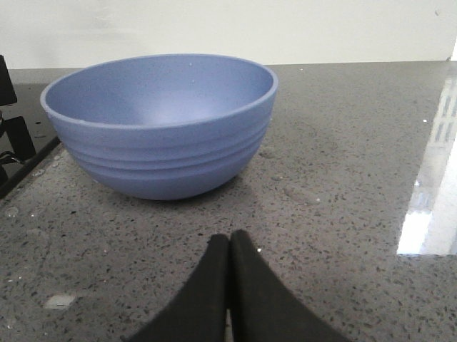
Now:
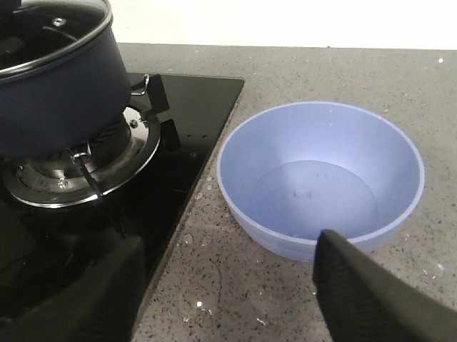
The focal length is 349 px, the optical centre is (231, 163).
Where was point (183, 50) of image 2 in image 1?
[50, 72]
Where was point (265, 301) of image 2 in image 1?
[110, 256]
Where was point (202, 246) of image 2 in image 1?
[31, 216]
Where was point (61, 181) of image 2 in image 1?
out of view
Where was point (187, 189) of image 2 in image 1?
[22, 166]
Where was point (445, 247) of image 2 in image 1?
[319, 181]
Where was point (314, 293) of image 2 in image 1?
[175, 237]
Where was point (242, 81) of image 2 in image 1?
hidden
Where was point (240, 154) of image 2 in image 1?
[85, 102]
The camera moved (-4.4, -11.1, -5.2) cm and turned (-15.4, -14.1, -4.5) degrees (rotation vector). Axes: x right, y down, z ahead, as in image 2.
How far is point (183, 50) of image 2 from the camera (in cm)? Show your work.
In image 1: (50, 72)
Lens distortion: small
Corrected for the turn = (50, 72) rotated by (15.4, 14.1, 4.5) degrees = (146, -36)
Shift in y = -36 - 50 = -86 px
Pixels from centre = -36 - 163 = -199 px
Depth = (focal length · move down - pixels from centre · move ahead) / shift = (349 · (-11.1) - (-199) · (-5.2)) / (-86) = (-3873.9 - 1034.8) / (-86) = -4908.7 / (-86) = 57.1 cm
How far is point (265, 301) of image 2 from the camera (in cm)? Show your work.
In image 1: (110, 256)
Lens distortion: small
Corrected for the turn = (110, 256) rotated by (15.4, 14.1, 4.5) degrees = (200, 152)
Shift in y = 152 - 301 = -149 px
Pixels from centre = 152 - 163 = -11 px
Depth = (focal length · move down - pixels from centre · move ahead) / shift = (349 · (-11.1) - (-11) · (-5.2)) / (-149) = (-3873.9 - 57.2) / (-149) = -3931.1 / (-149) = 26.4 cm
